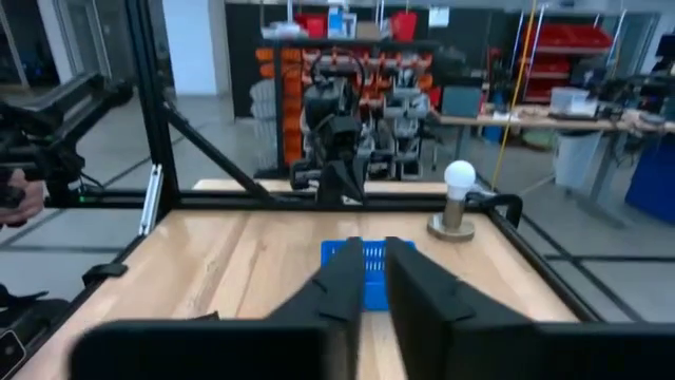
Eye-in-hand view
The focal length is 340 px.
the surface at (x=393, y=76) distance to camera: 7.1 ft
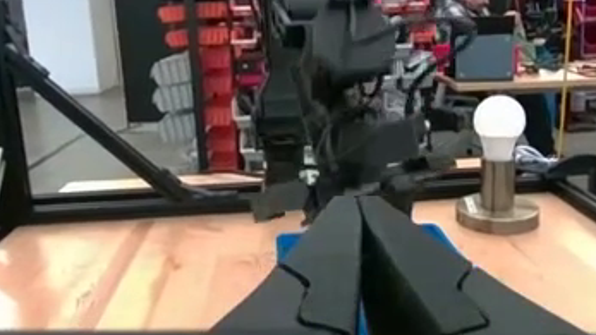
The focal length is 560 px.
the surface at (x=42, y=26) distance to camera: 15.3 ft
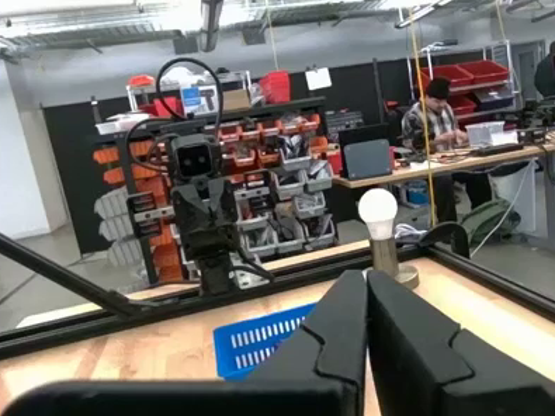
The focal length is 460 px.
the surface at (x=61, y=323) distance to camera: 2.4 ft
